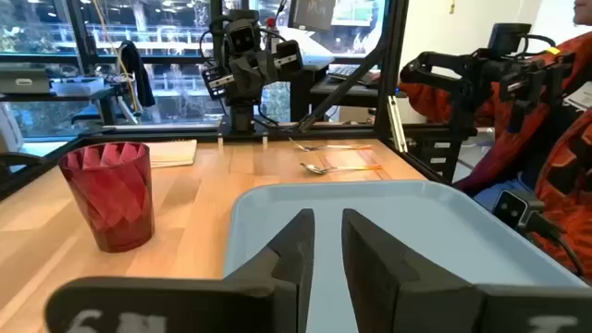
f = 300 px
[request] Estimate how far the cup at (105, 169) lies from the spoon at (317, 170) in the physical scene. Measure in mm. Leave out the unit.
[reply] 375
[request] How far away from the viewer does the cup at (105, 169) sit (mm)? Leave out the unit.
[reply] 317
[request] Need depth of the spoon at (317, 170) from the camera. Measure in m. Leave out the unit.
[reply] 0.602
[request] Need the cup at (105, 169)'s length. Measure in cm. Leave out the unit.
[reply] 13.4
